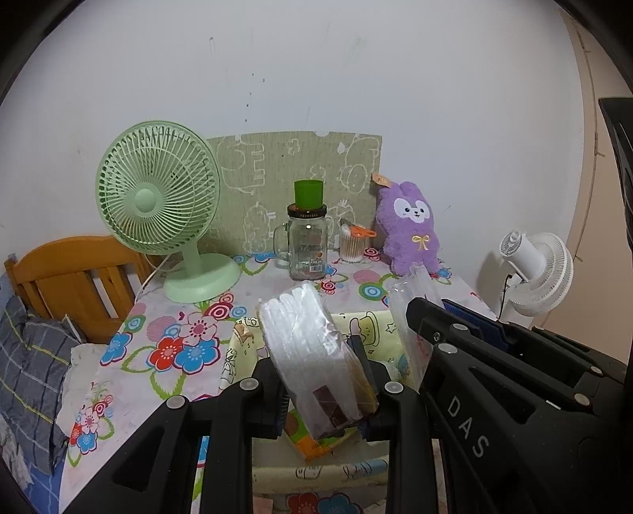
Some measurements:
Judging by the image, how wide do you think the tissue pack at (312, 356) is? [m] ~0.025 m.
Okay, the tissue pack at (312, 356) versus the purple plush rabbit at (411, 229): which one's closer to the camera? The tissue pack.
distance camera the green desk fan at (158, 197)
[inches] ~10.5 in.
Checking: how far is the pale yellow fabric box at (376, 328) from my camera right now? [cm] ~24.7 cm.
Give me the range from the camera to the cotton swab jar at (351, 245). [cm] ~52.3 cm.
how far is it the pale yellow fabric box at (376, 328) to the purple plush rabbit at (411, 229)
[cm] ~30.5 cm.
